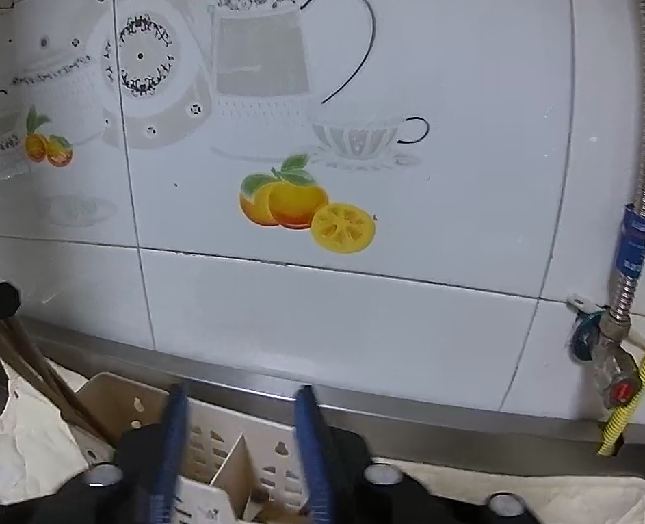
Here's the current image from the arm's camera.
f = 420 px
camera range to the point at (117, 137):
303 millimetres.
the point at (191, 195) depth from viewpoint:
312 millimetres.
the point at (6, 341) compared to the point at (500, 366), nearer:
The point at (6, 341).
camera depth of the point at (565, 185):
252 millimetres.
